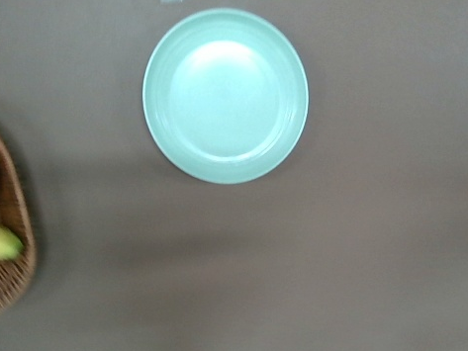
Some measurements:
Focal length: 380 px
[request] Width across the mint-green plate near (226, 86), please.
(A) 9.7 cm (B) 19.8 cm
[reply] B
